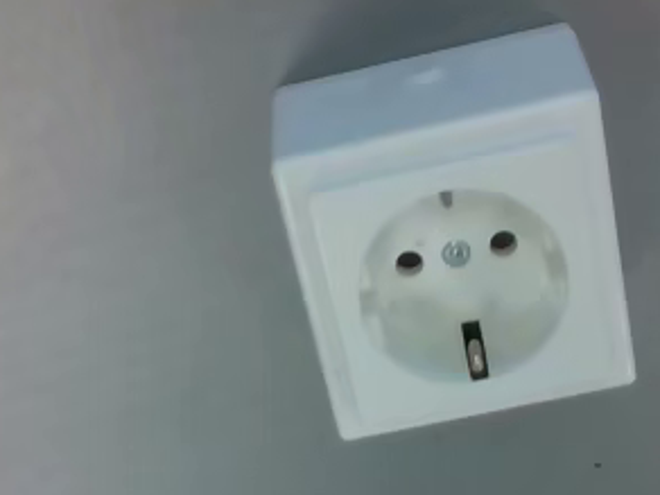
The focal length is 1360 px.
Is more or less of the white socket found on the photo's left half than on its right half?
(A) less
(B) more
A
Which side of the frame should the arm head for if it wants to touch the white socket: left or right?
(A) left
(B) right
B
